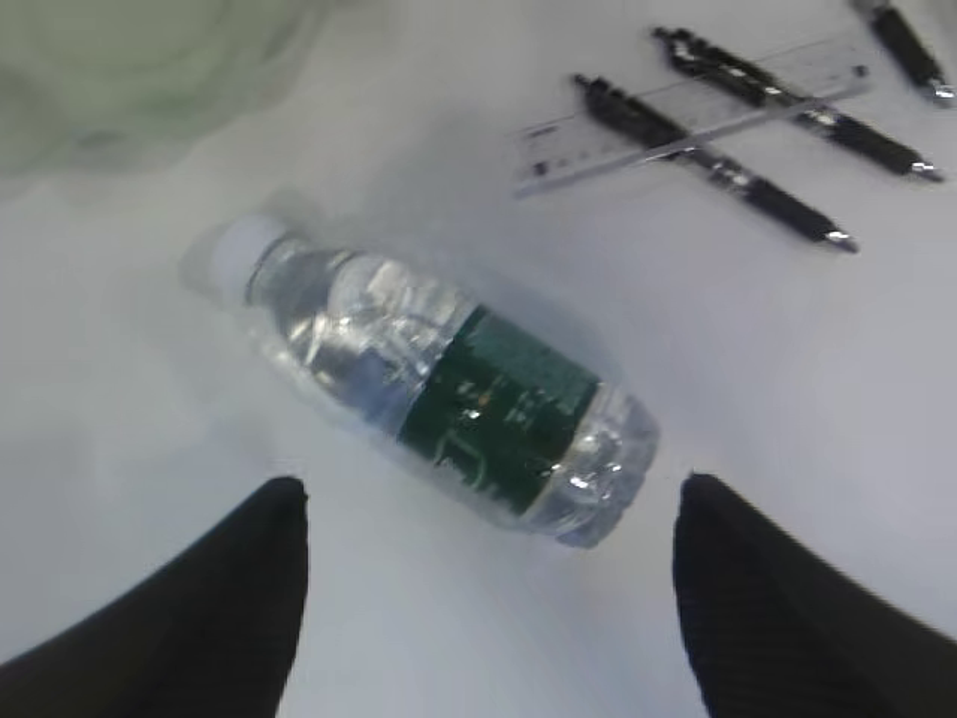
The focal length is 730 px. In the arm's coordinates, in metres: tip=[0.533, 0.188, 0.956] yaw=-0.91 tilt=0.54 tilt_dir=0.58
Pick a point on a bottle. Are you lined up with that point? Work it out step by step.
Bottle: pixel (540, 445)
Where the gripper would land: (465, 489)
Offset right in the picture ≈ 0.024 m
Offset up in the picture ≈ 0.015 m
Picture right, in the arm's axes = (cos(yaw), sin(yaw)) = (cos(-0.91), sin(-0.91)) = (0.614, -0.790)
Picture up, in the arm's axes = (-sin(yaw), cos(yaw)) = (0.790, 0.614)
Move = offset right · picture right + offset up · picture up = 0.024 · (0.614, -0.790) + 0.015 · (0.790, 0.614) = (0.027, -0.010) m
New position = tip + move = (0.533, 0.188) + (0.027, -0.010) = (0.560, 0.178) m
Length of the move = √(0.027² + (-0.010)²) = 0.029 m
Lined up (within 0.02 m)? 0.029 ≥ 0.02, so no
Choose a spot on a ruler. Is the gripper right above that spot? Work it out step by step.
Ruler: pixel (565, 150)
Where the gripper would land: (465, 489)
Offset right in the picture ≈ 0.043 m
Offset up in the picture ≈ 0.143 m
Picture right, in the arm's axes = (cos(yaw), sin(yaw)) = (cos(-0.91), sin(-0.91)) = (0.614, -0.790)
Picture up, in the arm's axes = (-sin(yaw), cos(yaw)) = (0.790, 0.614)
Move = offset right · picture right + offset up · picture up = 0.043 · (0.614, -0.790) + 0.143 · (0.790, 0.614) = (0.139, 0.054) m
New position = tip + move = (0.533, 0.188) + (0.139, 0.054) = (0.672, 0.242) m
Length of the move = √(0.139² + 0.054²) = 0.149 m
Lined up (within 0.02 m)? 0.149 ≥ 0.02, so no
